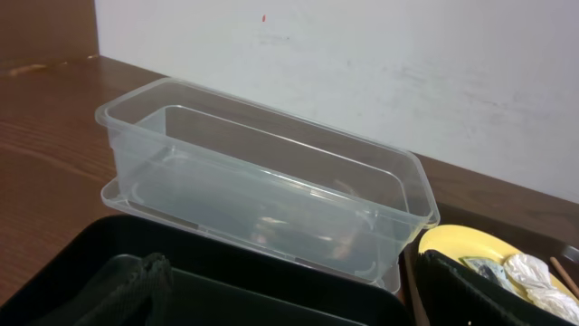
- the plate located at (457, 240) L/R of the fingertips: Right
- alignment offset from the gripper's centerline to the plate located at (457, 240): Right 212 millimeters, down 181 millimeters
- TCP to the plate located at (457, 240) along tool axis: 223 millimeters
